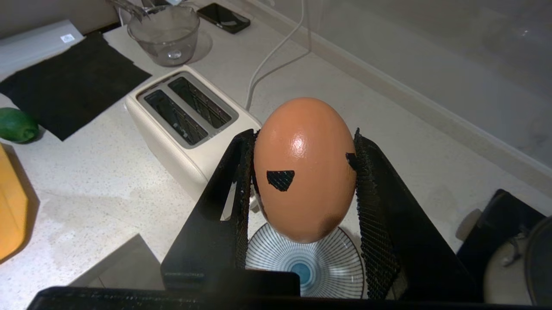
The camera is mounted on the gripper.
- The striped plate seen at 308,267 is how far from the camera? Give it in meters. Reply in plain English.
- In this image, the depth of the striped plate seen at 308,267 is roughly 0.429 m.
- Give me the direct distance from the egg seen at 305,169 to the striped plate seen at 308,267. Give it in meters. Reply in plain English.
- Straight-line distance, the egg seen at 305,169 to the striped plate seen at 308,267: 0.371 m.
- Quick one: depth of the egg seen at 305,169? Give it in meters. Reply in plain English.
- The range from the camera to the egg seen at 305,169 is 0.100 m.
